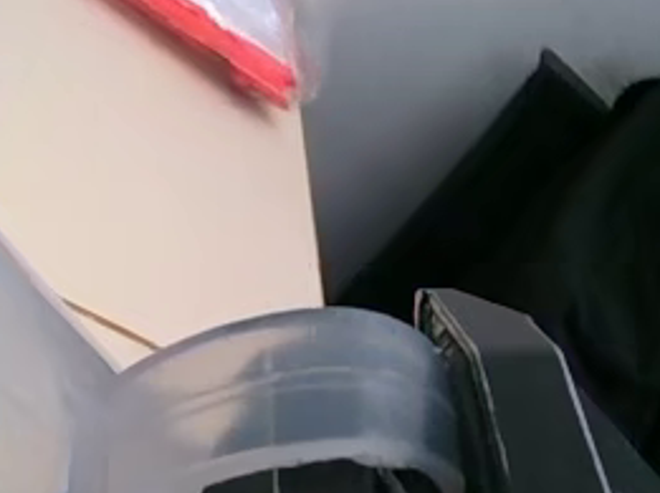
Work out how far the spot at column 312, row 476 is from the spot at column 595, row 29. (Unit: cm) 83.3 cm.
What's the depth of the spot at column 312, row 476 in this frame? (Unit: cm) 6.6 cm.
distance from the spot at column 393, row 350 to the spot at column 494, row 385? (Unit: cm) 0.8 cm.
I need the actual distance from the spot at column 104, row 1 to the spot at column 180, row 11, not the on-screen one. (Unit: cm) 4.2 cm.
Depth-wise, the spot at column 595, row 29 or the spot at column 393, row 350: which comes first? The spot at column 393, row 350.
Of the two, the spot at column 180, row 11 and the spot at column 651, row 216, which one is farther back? The spot at column 651, row 216.
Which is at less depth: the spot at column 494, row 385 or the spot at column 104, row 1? The spot at column 494, row 385.
